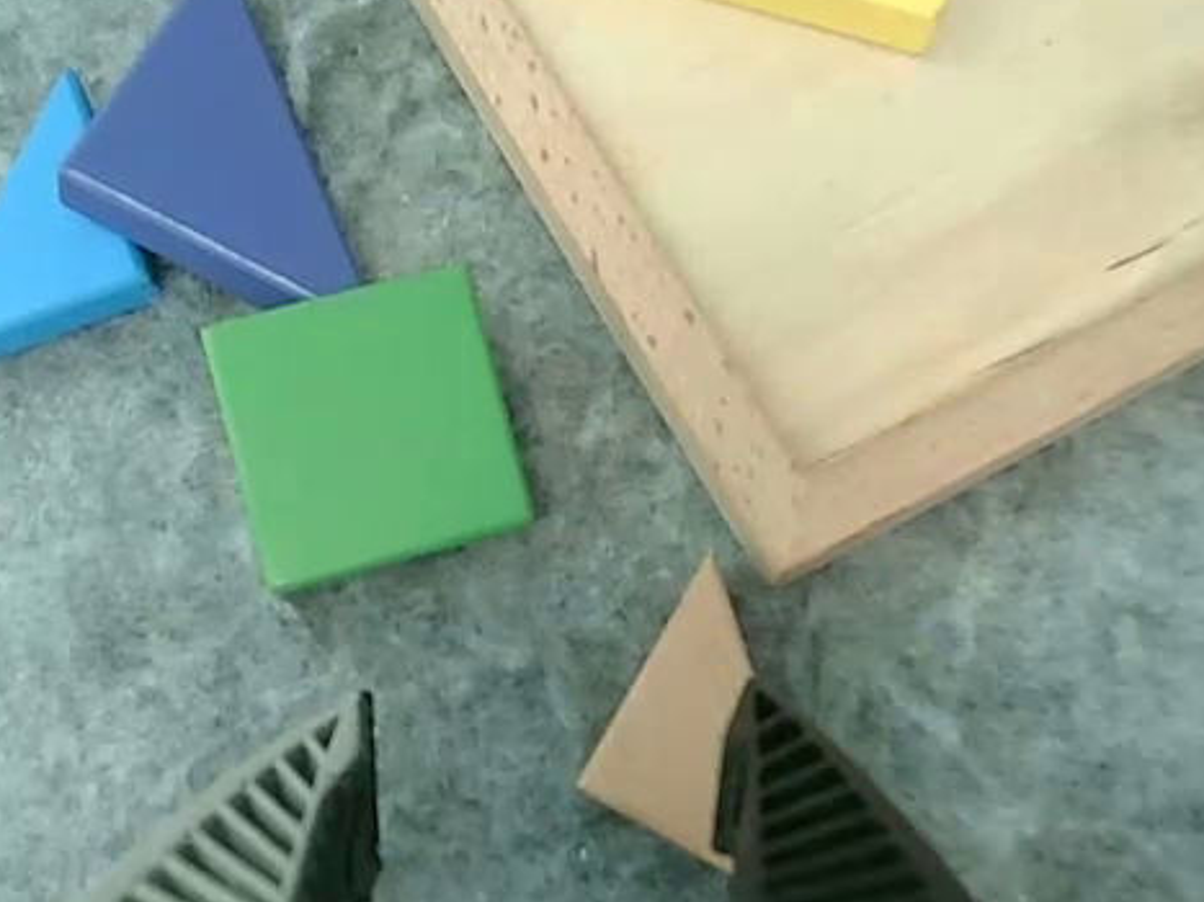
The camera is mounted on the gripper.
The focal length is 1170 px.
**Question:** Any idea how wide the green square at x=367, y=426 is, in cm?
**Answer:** 3.0

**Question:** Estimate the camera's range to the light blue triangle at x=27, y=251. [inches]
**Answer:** 5.8

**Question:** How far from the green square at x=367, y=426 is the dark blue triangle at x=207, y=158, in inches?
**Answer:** 1.7

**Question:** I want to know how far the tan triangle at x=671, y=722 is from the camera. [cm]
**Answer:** 13.1

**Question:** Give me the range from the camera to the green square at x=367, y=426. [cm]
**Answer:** 13.1

